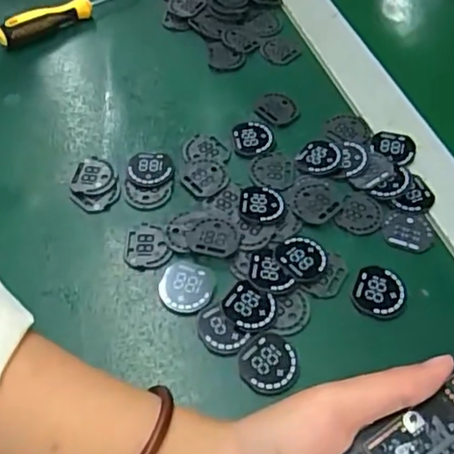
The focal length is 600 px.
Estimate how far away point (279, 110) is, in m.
0.43
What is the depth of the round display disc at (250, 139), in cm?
41.8
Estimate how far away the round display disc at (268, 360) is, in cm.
31.8
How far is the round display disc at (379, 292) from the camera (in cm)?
34.6
